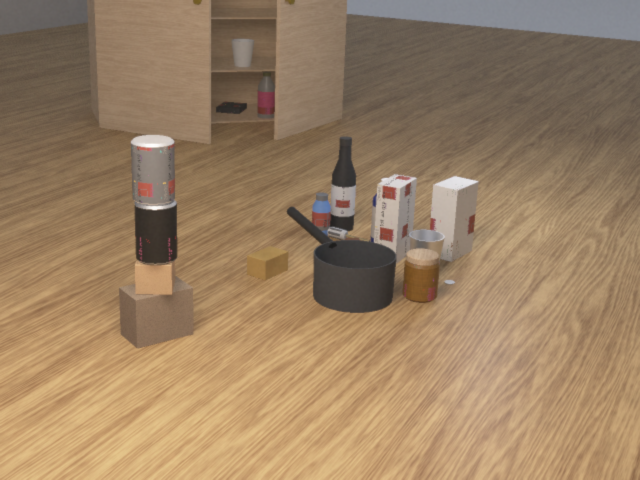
How much extra depth does the box at pixel <454, 215> have over the can at pixel <153, 170> (m)?
=> 0.53
Tell which is farther away: point <282, 260> or point <627, 136>.
=> point <627, 136>
From where this photo was taken, how far away is point <357, 244> (m)?
=> 2.04
Let me know the depth of the pot at pixel <349, 282>. In m, please.
=> 1.89
